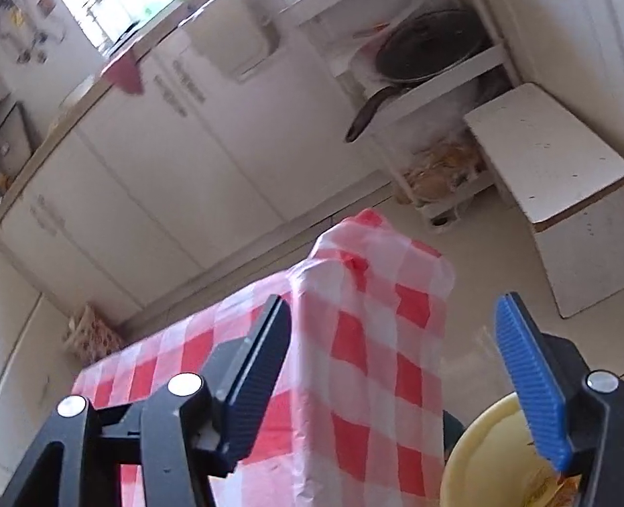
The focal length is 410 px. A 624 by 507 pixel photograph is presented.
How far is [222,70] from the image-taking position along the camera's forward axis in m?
0.89

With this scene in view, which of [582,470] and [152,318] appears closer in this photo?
[582,470]

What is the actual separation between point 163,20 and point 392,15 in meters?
0.59

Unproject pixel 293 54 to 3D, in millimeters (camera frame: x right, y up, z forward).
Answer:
(-62, 491, 950)

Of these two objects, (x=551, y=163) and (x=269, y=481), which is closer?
(x=269, y=481)

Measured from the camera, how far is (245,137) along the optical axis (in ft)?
3.62

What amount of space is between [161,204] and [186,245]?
0.17 metres

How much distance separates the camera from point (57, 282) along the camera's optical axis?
1483mm

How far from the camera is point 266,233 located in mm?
1318

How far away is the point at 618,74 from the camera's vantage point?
0.36m

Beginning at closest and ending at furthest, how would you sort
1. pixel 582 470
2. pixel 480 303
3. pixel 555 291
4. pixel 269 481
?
1. pixel 582 470
2. pixel 269 481
3. pixel 555 291
4. pixel 480 303

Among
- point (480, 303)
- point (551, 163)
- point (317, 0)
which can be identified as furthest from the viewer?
point (480, 303)

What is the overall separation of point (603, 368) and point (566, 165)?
33.3 cm

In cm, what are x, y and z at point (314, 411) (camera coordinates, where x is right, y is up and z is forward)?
(-0.2, -12.5, 31.1)

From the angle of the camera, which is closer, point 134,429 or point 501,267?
point 134,429

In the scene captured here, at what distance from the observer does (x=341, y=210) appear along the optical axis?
124.3 centimetres

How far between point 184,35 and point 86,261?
92.4 centimetres

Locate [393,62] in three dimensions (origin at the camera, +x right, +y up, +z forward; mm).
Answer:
(173, 425, 839)

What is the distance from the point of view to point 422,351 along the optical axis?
0.51m

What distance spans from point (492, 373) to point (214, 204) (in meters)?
0.93

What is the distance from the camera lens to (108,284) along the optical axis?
148.5 centimetres

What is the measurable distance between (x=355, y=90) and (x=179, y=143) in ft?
1.75

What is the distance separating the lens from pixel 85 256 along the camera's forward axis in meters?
1.40
